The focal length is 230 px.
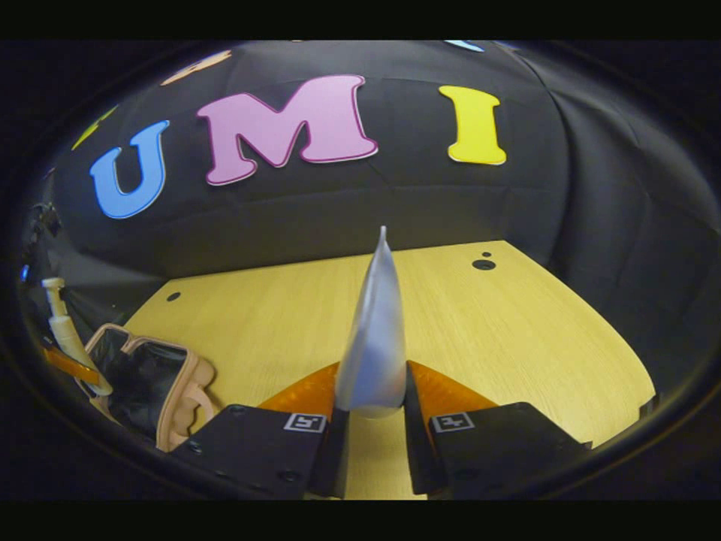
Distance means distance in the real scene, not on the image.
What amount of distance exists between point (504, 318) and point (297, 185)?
1.632 feet

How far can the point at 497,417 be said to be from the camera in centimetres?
5.6

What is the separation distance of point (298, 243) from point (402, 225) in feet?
0.852

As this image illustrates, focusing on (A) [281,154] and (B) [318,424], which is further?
(A) [281,154]

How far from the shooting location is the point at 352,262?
22.20 inches

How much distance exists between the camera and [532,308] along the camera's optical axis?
31.8 cm

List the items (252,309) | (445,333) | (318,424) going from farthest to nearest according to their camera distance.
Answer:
(252,309) → (445,333) → (318,424)

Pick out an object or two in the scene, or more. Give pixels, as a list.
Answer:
- slim silvery tube (374, 338)

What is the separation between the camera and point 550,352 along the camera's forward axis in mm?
220

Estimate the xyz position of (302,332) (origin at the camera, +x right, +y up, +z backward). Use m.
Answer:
(-0.098, -0.115, -0.358)

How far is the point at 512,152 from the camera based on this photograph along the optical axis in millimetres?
394

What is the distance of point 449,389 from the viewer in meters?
0.096

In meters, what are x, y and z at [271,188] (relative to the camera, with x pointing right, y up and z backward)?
(-0.198, 0.210, -0.443)

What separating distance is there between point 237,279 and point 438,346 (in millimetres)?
540

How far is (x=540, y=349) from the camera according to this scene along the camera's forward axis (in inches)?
9.15

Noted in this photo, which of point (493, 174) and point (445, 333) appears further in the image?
point (493, 174)

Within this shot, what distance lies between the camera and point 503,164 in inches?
16.64

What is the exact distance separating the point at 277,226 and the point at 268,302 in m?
0.205
